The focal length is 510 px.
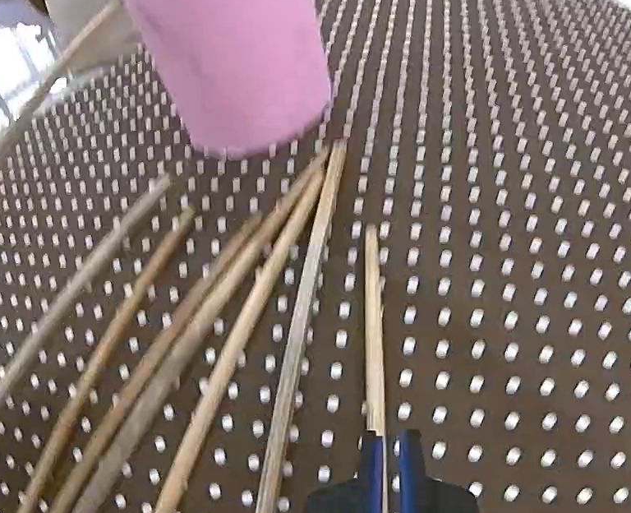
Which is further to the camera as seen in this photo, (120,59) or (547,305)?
(120,59)

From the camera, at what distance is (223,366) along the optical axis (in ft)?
0.55

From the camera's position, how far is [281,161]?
23.0cm

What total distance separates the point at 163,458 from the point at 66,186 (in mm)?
172

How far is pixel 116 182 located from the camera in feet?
0.81

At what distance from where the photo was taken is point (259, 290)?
0.18m

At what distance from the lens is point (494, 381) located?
0.15m

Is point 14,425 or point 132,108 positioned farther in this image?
point 132,108

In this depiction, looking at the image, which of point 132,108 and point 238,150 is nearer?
point 238,150

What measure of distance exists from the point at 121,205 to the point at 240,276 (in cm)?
8.9

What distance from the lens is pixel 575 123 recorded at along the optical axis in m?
0.22

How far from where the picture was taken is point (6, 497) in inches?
6.11

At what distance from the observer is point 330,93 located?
247mm

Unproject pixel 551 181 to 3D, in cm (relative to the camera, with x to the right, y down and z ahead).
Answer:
(10.0, -3.4, 19.9)

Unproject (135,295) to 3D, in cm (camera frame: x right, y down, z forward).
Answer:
(-7.3, 1.4, 19.7)

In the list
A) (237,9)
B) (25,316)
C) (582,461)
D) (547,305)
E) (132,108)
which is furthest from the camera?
(132,108)

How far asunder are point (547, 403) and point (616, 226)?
8.5cm

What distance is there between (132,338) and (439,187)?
0.448ft

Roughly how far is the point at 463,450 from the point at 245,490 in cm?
6.9

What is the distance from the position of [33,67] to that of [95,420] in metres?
3.04

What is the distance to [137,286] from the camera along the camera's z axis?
0.653 ft

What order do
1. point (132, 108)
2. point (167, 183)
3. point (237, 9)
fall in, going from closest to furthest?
point (237, 9), point (167, 183), point (132, 108)

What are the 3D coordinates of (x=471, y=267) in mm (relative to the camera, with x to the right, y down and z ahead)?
(57, 4, 182)
